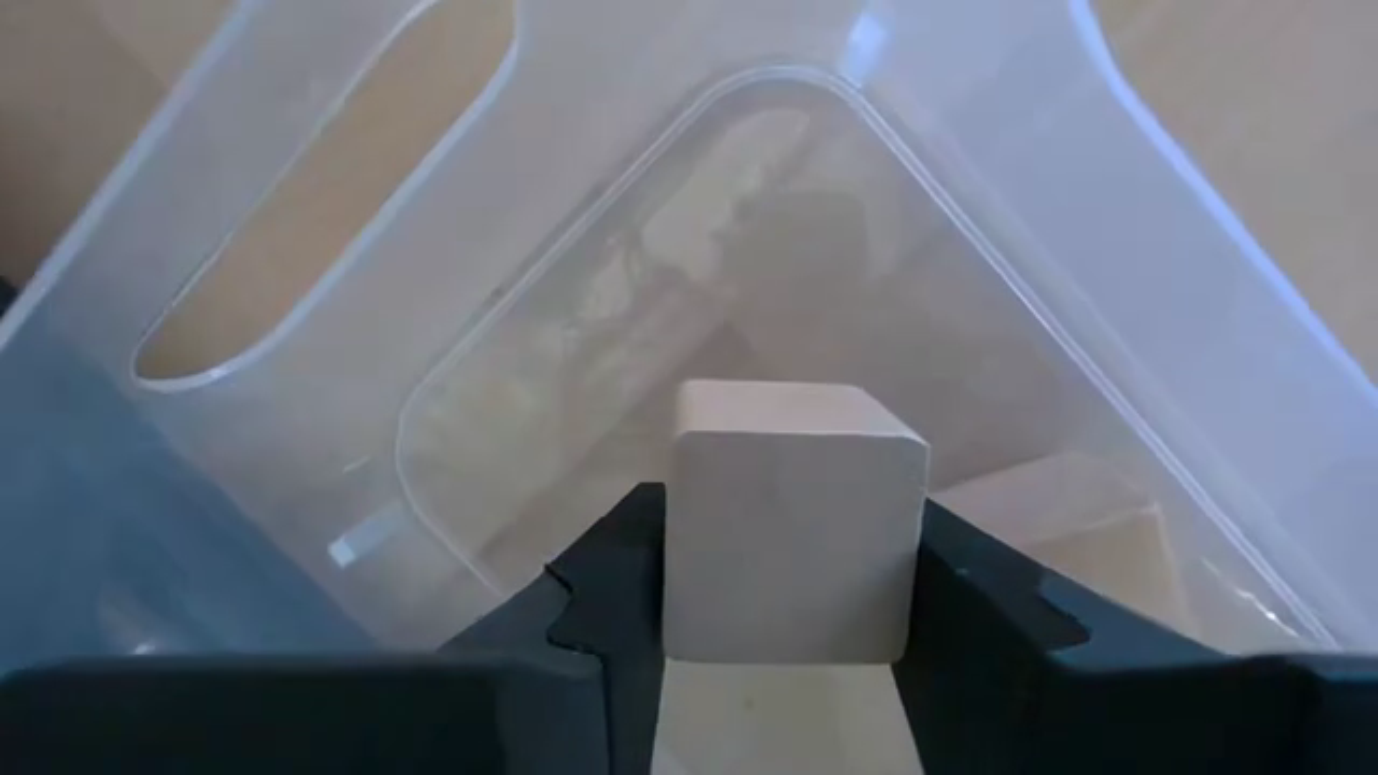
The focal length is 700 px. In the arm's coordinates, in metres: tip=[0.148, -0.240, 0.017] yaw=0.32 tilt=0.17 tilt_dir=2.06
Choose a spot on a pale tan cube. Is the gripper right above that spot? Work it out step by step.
Pale tan cube: pixel (786, 517)
Where the gripper would land: (760, 517)
Gap right in the picture: about 0.001 m
Gap up in the picture: about 0.010 m
Picture right, in the arm's axes = (cos(yaw), sin(yaw)) = (cos(0.32), sin(0.32)) = (0.949, 0.315)
Picture up, in the arm's axes = (-sin(yaw), cos(yaw)) = (-0.315, 0.949)
Move = gap right * picture right + gap up * picture up = 0.001 * (0.949, 0.315) + 0.010 * (-0.315, 0.949) = (-0.002, 0.010) m
New position = tip + move = (0.148, -0.240) + (-0.002, 0.010) = (0.146, -0.230) m
Length of the move = sqrt((-0.002)^2 + 0.010^2) = 0.010 m
Lined up (within 0.02 m)? 0.010 < 0.02, so yes
